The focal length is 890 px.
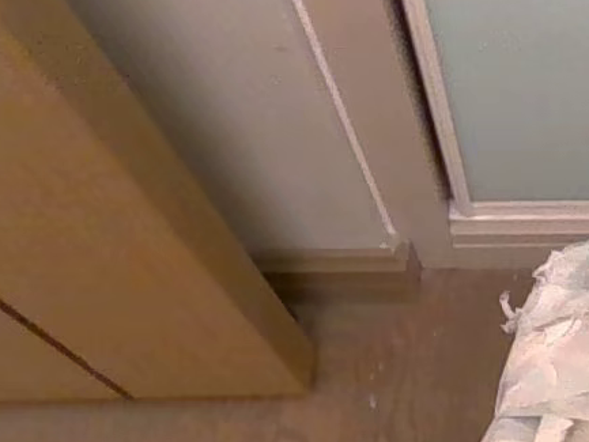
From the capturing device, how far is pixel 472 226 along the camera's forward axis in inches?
29.83

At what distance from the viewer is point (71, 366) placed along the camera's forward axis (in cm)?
75.1

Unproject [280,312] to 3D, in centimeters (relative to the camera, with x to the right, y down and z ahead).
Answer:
(-0.8, 7.1, 70.6)

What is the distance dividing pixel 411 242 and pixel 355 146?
150mm

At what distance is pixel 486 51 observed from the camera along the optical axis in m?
0.58

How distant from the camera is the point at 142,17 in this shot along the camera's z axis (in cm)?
55.8

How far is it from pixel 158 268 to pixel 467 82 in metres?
0.24

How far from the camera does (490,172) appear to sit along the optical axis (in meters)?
0.71

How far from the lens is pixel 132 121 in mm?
503

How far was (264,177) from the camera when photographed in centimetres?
69.0

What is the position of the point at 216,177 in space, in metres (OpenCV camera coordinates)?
(-0.052, -0.031, 0.696)

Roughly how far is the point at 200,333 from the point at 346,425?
0.17m

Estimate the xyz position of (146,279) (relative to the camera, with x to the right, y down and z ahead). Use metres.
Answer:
(-0.089, 0.038, 0.598)

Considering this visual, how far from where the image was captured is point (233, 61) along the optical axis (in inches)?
22.95

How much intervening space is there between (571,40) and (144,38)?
25.9 centimetres

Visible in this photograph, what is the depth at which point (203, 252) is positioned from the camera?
0.57 meters

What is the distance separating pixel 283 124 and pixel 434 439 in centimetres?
29.3

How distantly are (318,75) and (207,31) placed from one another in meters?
0.07
